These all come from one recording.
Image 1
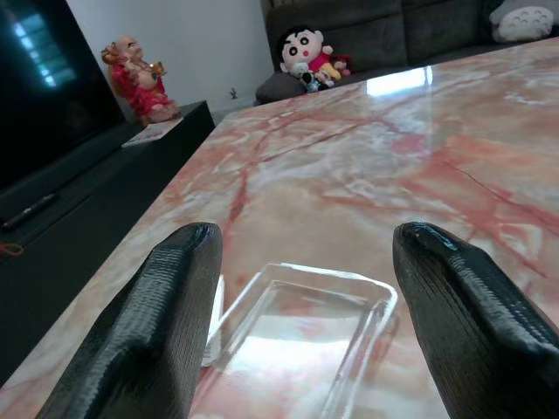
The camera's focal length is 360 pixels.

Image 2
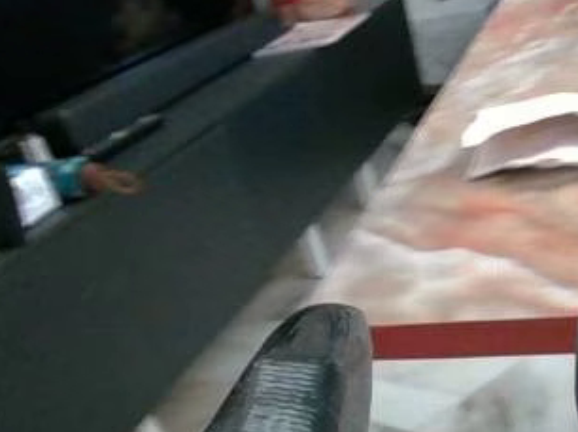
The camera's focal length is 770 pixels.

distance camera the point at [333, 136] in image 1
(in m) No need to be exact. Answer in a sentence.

That's 0.55 m.

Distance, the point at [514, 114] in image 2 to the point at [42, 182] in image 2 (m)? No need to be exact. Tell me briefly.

0.82 m

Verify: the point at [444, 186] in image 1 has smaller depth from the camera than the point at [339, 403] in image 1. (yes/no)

No.

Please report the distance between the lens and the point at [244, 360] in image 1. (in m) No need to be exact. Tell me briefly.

About 0.24 m from the camera.

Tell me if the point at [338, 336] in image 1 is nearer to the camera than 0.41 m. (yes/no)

Yes.

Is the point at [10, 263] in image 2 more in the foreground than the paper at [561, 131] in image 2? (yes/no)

No.

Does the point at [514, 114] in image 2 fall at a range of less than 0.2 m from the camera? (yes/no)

No.

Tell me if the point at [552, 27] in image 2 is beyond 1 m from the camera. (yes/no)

No.

